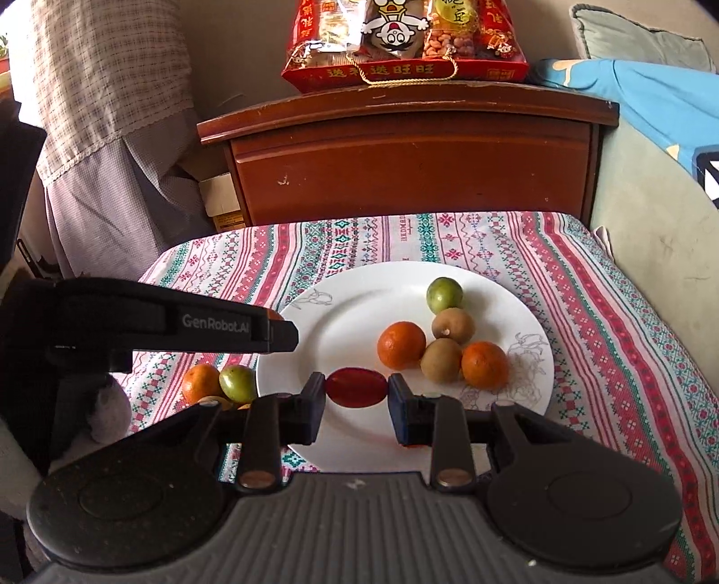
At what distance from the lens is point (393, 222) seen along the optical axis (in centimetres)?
36.9

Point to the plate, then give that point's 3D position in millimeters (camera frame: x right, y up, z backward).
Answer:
(341, 324), at (-11, -17, -262)

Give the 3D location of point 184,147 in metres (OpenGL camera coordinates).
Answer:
(-0.323, 0.292, -0.522)

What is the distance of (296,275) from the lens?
33.6 centimetres

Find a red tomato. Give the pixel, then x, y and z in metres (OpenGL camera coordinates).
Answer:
[357, 387], at (0.001, -0.035, -0.134)

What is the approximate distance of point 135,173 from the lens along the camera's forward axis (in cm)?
44.8

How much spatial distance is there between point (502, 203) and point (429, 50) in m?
0.279

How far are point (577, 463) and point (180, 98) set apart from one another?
2.415 feet

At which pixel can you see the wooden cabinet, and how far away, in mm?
[404, 157], 340 mm

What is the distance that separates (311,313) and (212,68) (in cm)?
74.8

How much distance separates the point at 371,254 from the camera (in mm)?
345

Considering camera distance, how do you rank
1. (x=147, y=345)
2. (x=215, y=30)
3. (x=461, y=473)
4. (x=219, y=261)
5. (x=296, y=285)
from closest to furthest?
(x=461, y=473) → (x=147, y=345) → (x=296, y=285) → (x=219, y=261) → (x=215, y=30)

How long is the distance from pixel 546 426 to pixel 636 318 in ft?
0.764

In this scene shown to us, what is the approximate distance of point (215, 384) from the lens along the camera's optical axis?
0.711ft

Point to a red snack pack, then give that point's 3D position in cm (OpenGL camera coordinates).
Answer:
(404, 40), at (7.5, 40.2, -39.3)

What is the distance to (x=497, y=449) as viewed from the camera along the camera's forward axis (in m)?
0.073

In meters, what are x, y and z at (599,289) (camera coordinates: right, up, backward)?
(0.227, 0.013, -0.252)

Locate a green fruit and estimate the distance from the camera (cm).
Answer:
(237, 382), 21.0 cm

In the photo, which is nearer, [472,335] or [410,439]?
[410,439]

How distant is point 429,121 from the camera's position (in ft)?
1.013

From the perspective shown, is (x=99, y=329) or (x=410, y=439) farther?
(x=410, y=439)

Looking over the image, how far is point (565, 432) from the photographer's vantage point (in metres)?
0.066
